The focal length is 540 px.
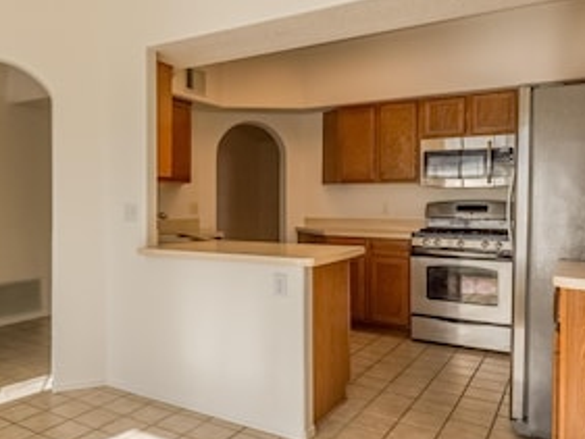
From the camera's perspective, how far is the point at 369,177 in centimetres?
577

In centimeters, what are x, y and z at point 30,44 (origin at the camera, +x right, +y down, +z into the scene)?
(-175, -117, 330)

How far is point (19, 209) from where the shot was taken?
535 cm

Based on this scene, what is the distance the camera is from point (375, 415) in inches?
135

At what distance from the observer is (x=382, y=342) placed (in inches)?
204

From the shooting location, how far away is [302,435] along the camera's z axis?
2.96 metres

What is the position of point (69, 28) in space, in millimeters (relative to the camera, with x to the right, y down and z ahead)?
(-1523, -1307, 3417)

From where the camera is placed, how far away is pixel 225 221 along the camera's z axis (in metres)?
8.12

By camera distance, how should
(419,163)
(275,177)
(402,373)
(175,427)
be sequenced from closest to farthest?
(175,427), (402,373), (419,163), (275,177)

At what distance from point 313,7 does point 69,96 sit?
174 cm

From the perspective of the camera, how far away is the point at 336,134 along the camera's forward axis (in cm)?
595

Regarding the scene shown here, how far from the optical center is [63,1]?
3.39 m

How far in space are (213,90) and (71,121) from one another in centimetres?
221

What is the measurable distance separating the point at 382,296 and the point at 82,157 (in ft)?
10.6

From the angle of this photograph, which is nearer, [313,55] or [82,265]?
[82,265]

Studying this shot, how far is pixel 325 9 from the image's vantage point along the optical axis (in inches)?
111

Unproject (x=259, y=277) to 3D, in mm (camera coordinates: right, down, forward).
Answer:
(-214, 326, 3070)

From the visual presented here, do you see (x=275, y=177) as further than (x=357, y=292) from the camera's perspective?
Yes

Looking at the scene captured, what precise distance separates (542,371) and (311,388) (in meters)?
1.22

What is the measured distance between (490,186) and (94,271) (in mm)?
3591

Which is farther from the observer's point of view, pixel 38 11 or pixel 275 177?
pixel 275 177

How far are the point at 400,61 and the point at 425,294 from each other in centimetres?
229

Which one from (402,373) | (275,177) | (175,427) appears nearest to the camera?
(175,427)
